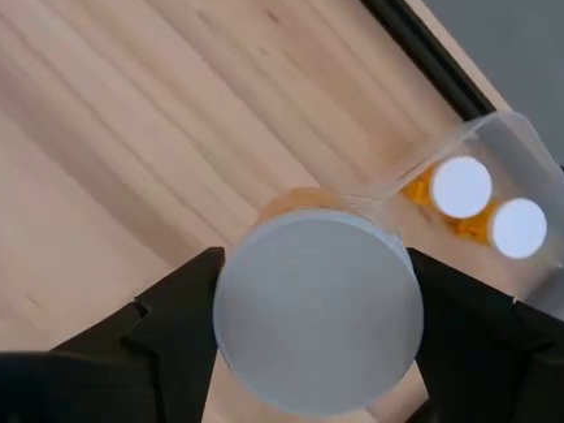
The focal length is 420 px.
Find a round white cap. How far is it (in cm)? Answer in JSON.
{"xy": [320, 300], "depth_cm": 8.7}
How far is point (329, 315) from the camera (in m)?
0.088
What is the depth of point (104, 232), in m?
0.350
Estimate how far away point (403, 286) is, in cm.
8.7
